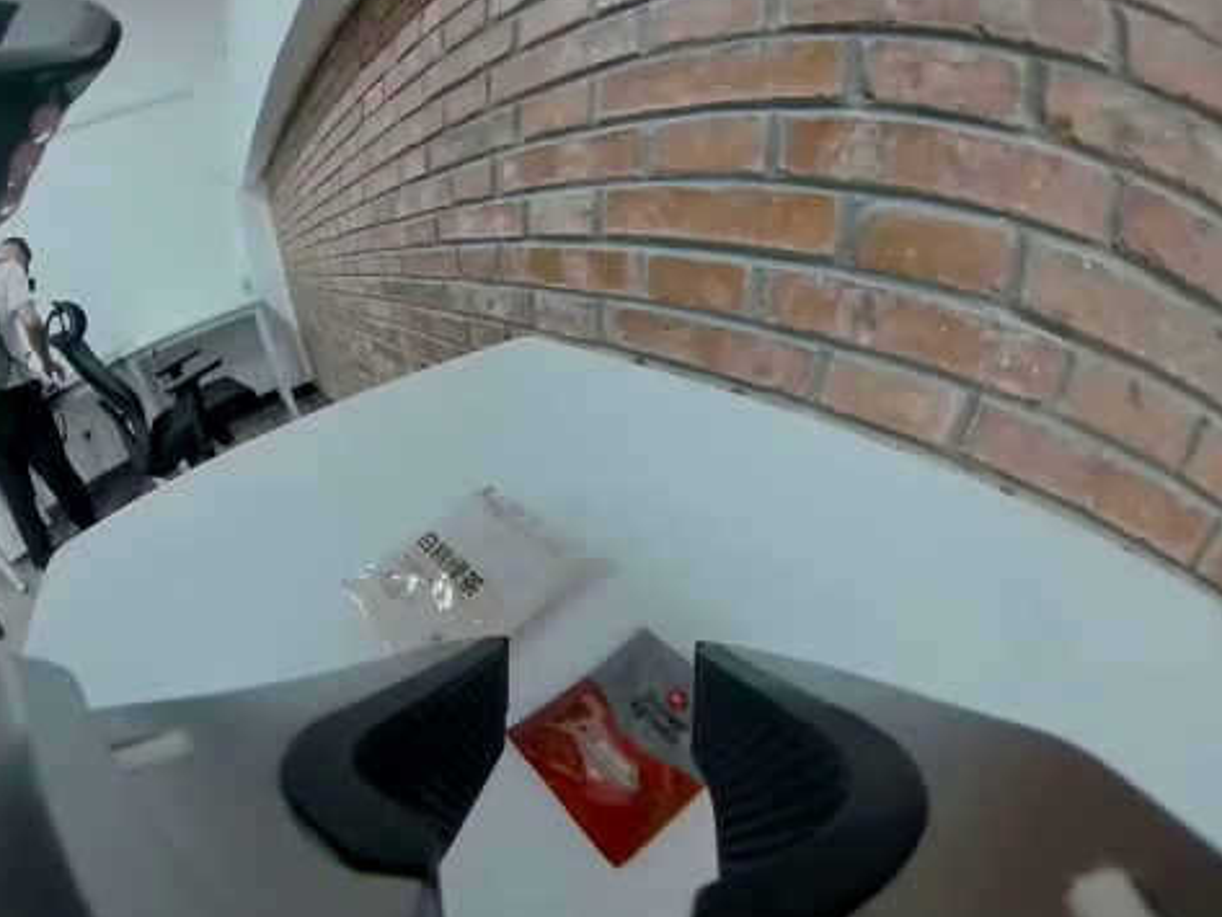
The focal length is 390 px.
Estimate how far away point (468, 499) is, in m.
0.222
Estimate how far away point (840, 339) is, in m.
0.266
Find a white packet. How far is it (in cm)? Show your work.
Location: (484, 569)
Opposite edges: (380, 639), (545, 528)
Apparent size = sqrt((545 - 380)**2 + (639 - 528)**2) = 199 px
Real size ~ 9.8 cm
Distance = focal length * real size / apparent size = 390 * 9.8 / 199 = 19.2 cm
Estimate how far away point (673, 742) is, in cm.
12.1
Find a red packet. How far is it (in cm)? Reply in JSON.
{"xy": [611, 745], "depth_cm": 12.2}
